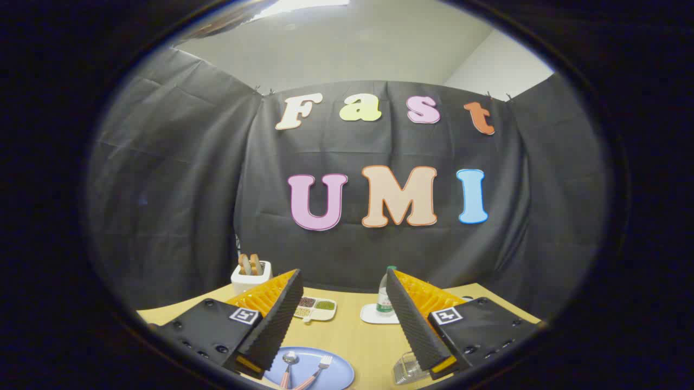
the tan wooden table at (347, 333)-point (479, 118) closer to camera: tan wooden table at (347, 333)
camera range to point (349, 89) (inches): 35.2
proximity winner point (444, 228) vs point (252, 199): point (444, 228)
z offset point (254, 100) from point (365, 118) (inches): 5.7
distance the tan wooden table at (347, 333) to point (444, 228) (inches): 24.9
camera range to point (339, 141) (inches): 33.9
